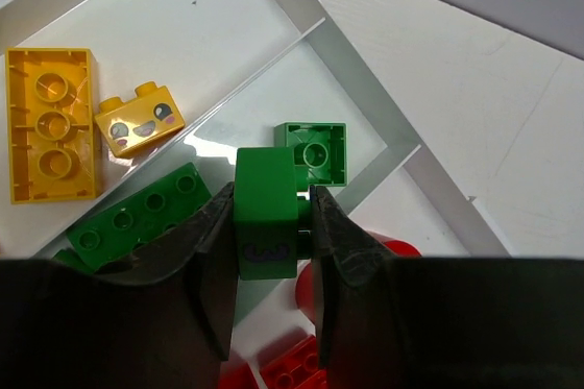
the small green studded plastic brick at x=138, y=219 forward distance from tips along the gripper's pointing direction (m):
0.011
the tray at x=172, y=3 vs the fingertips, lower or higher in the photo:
higher
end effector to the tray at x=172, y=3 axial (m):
0.105
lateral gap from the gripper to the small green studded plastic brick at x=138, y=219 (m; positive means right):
-0.065
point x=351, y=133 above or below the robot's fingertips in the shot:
above
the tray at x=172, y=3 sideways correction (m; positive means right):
-0.056
